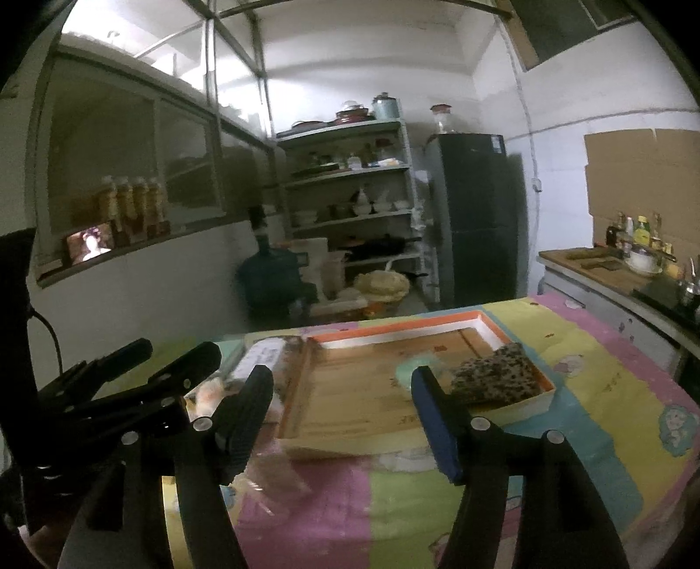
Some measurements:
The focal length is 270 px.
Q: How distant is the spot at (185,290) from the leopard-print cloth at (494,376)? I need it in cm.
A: 80.5 cm
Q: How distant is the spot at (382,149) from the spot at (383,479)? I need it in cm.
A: 229.5 cm
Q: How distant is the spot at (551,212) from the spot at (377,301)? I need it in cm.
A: 148.5 cm
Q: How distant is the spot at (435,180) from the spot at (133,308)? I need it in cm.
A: 208.0 cm
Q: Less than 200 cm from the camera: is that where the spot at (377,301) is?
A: yes
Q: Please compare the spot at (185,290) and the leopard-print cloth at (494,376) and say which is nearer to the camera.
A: the leopard-print cloth at (494,376)
